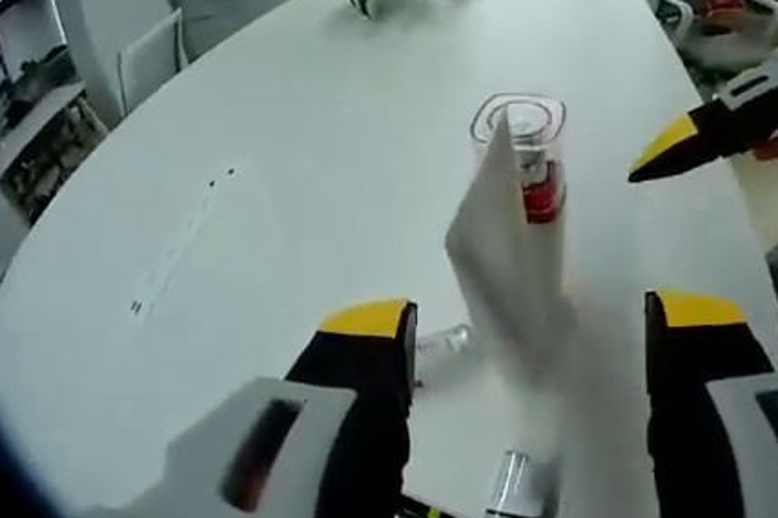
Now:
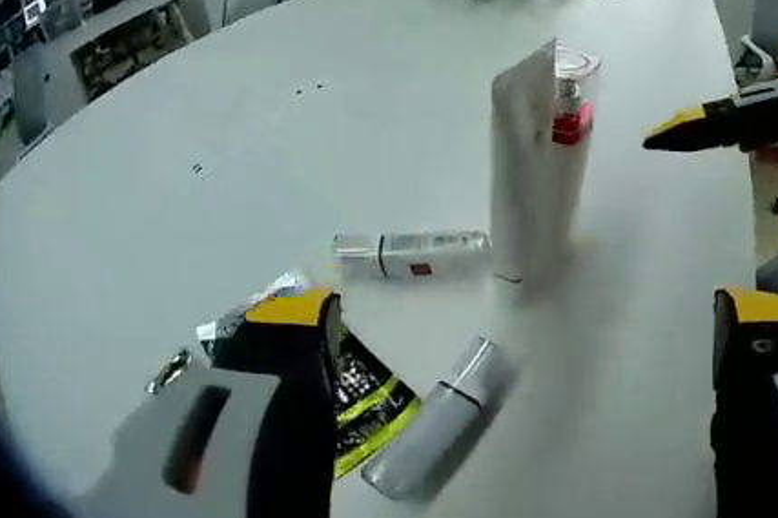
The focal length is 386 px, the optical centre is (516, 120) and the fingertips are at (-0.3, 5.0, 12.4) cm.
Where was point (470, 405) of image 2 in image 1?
out of view
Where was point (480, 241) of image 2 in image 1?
[463, 335]
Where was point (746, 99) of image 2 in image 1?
[739, 97]
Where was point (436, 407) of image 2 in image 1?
out of view
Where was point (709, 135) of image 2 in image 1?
[704, 150]
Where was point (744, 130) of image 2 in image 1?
[742, 134]
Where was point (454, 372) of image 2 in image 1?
[496, 496]
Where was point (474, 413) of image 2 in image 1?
out of view
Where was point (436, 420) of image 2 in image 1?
out of view
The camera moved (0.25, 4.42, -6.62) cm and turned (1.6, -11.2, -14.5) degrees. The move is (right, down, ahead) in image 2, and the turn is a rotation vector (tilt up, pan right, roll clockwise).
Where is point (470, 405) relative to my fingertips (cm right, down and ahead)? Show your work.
Match in image 1: out of view, so can't triangulate
Depth by eye ≈ 17.7 cm
Right of the camera ≈ -2.6 cm
Down from the camera ≈ 16.5 cm
Offset = (right, down, depth) - fingertips = (-2.6, 16.5, 17.7) - (-0.3, 5.0, 12.4) = (-2.3, 11.5, 5.3) cm
Between the fingers? no
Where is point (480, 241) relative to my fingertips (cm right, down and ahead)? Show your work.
Match in image 1: (463, 335)
Lens distortion: too large to triangulate
Depth by eye ≈ 28.4 cm
Right of the camera ≈ -2.8 cm
Down from the camera ≈ 9.2 cm
Offset = (right, down, depth) - fingertips = (-2.8, 9.2, 28.4) - (-0.3, 5.0, 12.4) = (-2.5, 4.2, 16.0) cm
Between the fingers? no
